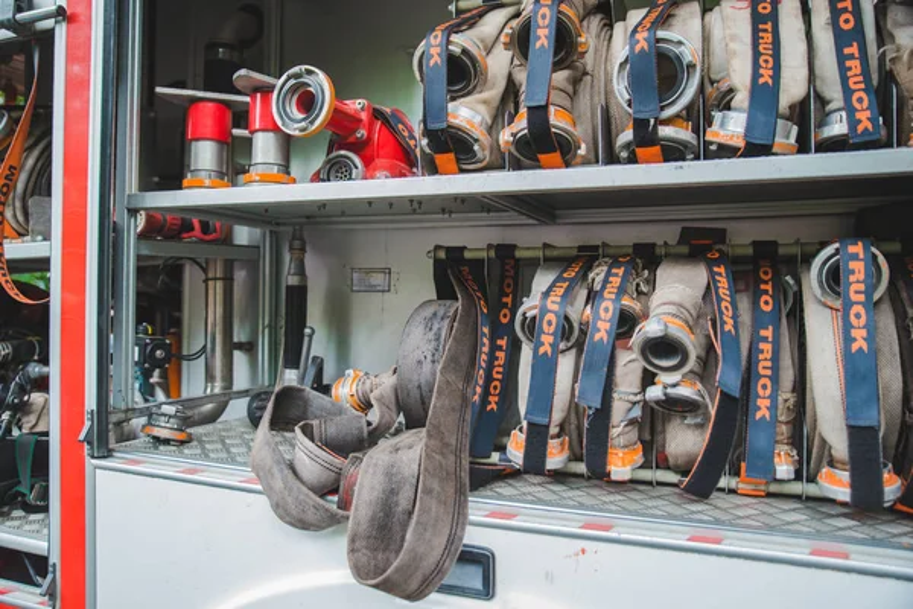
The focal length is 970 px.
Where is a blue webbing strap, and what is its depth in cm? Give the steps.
Position in the image: (862, 373)
Opposite edges: (852, 239), (868, 507)
Size in pixels = sqrt((868 - 852)**2 + (507 - 239)**2) = 268 px
Actual size ~ 40.9 cm
Depth = focal length * actual size / size in pixels = 970 * 40.9 / 268 = 148.0 cm
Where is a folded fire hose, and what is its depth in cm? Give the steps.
Position in the image: (385, 468)
Opposite edges: (352, 571), (464, 273)
Size in pixels = sqrt((464 - 352)**2 + (571 - 273)**2) = 318 px
Actual size ~ 52.8 cm
Depth = focal length * actual size / size in pixels = 970 * 52.8 / 318 = 161.1 cm
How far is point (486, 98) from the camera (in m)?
1.72
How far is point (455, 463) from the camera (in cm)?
161.8
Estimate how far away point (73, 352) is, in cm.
185.5
